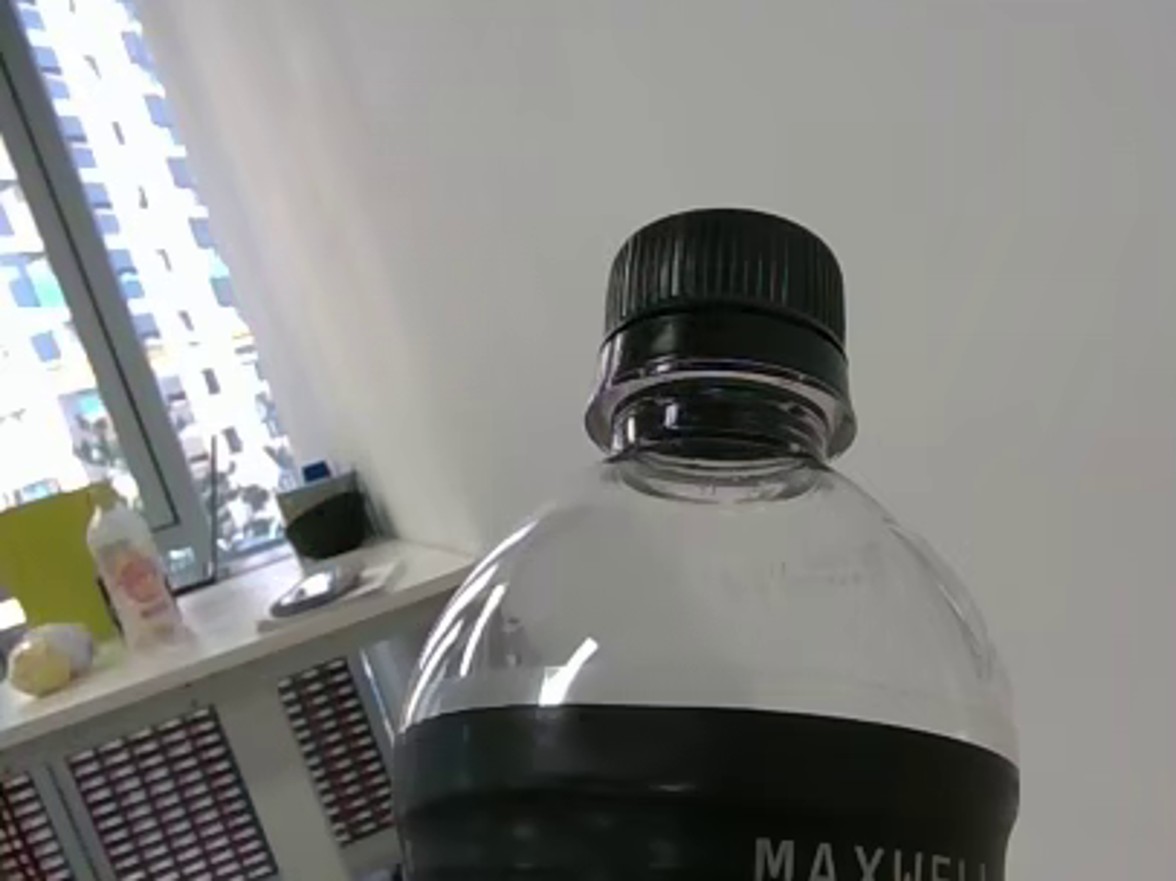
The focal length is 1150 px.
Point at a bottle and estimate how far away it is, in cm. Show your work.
Pixel: (123, 549)
Opposite edges: (105, 503), (160, 640)
Span in pixels = √((160 - 105)² + (640 - 503)²) = 148 px
Actual span ≈ 17.9 cm
Depth = focal length · actual span / span in pixels = 1150 · 17.9 / 148 = 139.1 cm
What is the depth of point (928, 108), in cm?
42.3
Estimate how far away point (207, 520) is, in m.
3.184
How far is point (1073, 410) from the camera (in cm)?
40.2
